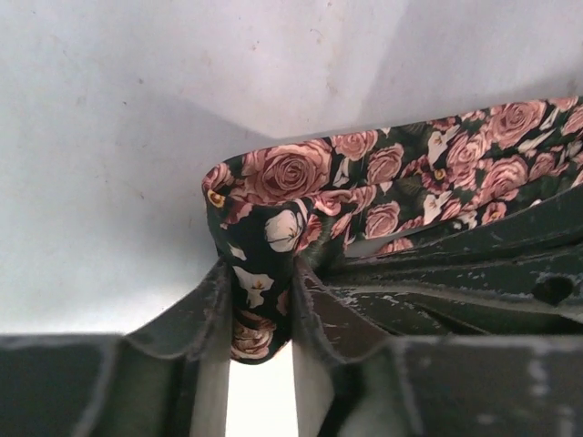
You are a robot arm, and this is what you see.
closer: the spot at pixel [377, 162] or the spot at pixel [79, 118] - The spot at pixel [79, 118]
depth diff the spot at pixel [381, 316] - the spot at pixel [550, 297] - 3.4 cm
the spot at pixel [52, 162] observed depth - 11.1 cm
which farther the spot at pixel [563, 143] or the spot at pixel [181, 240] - The spot at pixel [563, 143]
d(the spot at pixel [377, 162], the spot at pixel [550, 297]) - 8.5 cm
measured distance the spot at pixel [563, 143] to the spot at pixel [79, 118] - 24.9 cm
